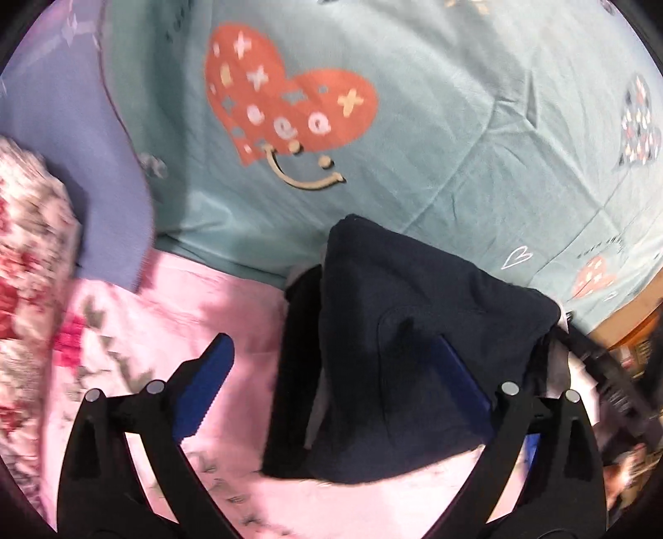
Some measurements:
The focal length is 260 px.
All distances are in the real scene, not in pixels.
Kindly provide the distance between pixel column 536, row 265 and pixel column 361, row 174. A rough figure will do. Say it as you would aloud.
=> Twenty-five centimetres.
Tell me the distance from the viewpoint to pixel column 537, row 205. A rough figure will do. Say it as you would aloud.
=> Seventeen centimetres.
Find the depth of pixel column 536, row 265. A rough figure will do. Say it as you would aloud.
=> Twenty-four centimetres.
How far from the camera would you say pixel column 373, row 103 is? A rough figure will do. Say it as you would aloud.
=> Thirteen centimetres.
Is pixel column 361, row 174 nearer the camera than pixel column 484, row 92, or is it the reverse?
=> Pixel column 484, row 92.
